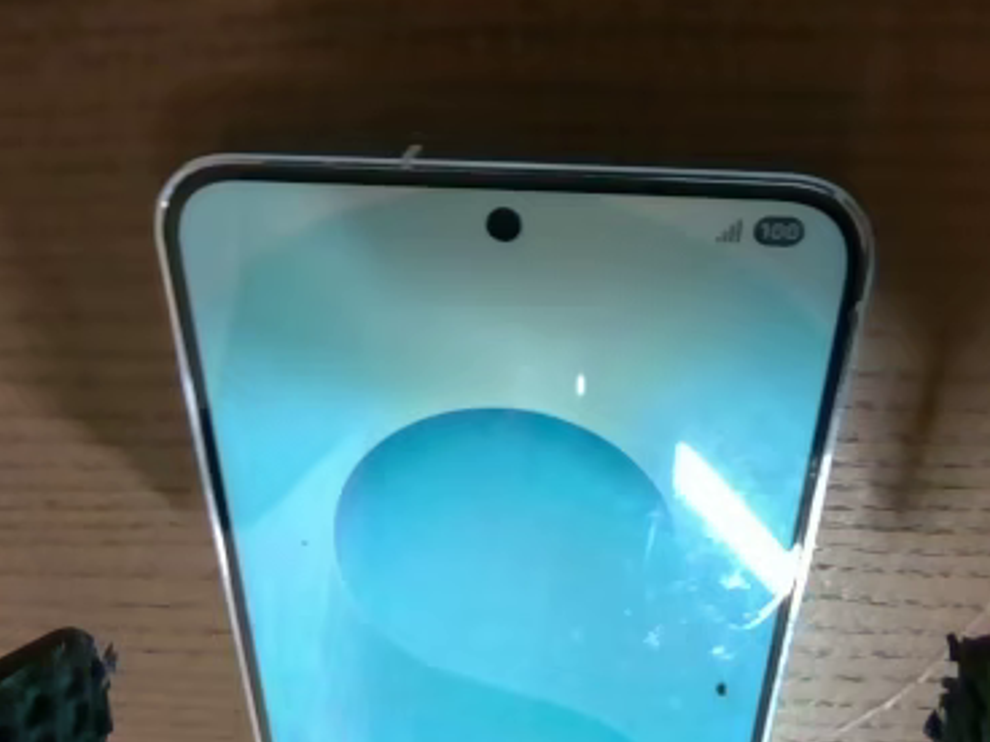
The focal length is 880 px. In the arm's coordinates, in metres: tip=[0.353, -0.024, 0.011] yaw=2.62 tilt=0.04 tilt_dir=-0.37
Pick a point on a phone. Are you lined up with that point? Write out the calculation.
Phone: pixel (515, 434)
Where the gripper would land: (517, 604)
Offset right in the image: about 0.000 m
Offset up in the image: about 0.024 m
Image right, in the arm's axes = (cos(yaw), sin(yaw)) = (cos(2.62), sin(2.62)) = (-0.867, 0.498)
Image up, in the arm's axes = (-sin(yaw), cos(yaw)) = (-0.498, -0.867)
Move = offset right * image right + offset up * image up = 0.000 * (-0.867, 0.498) + 0.024 * (-0.498, -0.867) = (-0.012, -0.021) m
Goal = tip + move = (0.353, -0.024) + (-0.012, -0.021) = (0.341, -0.045) m
Distance to move = sqrt((-0.012)^2 + (-0.021)^2) = 0.024 m
Lined up (within 0.02 m)? 0.024 >= 0.02, so no
